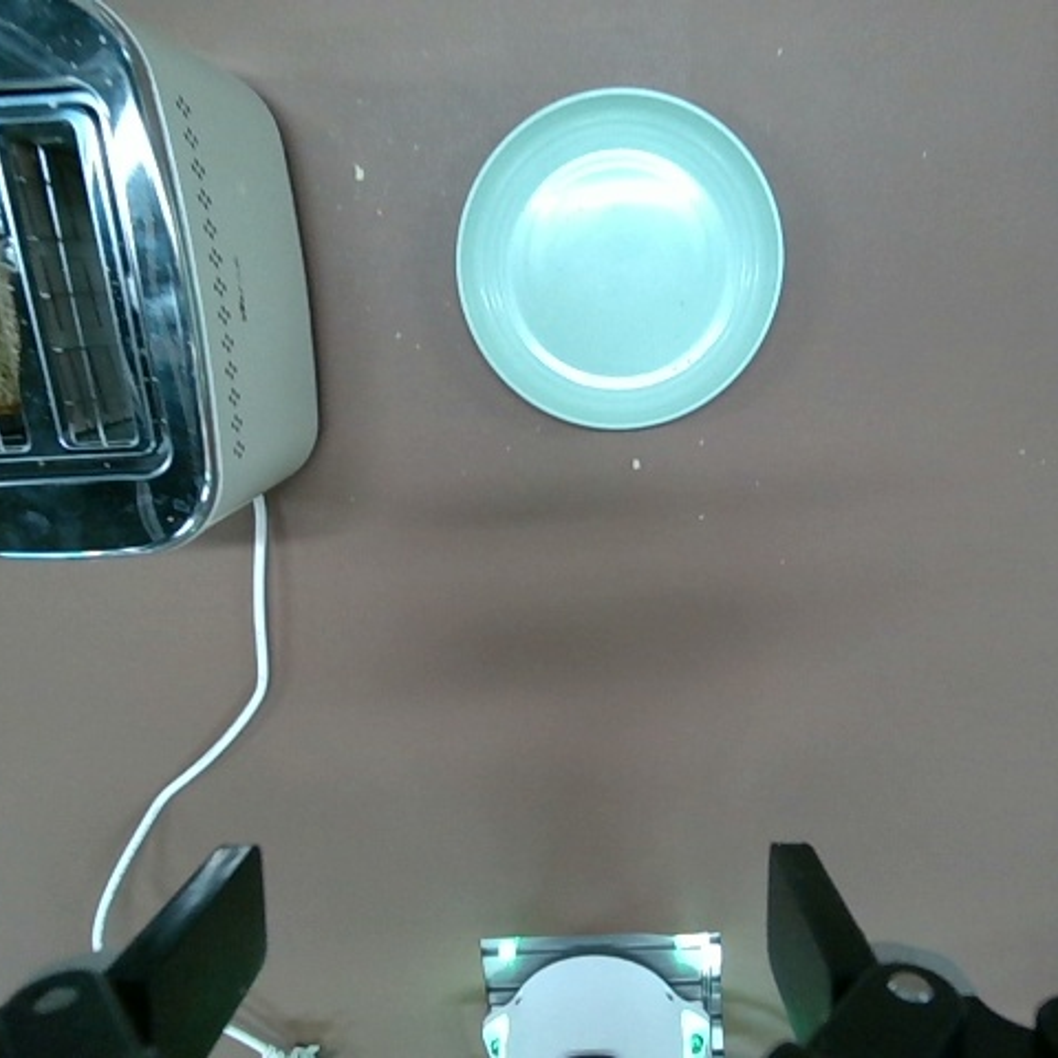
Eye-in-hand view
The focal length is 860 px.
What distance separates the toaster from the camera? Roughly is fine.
43 cm
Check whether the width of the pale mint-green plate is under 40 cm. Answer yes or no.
yes
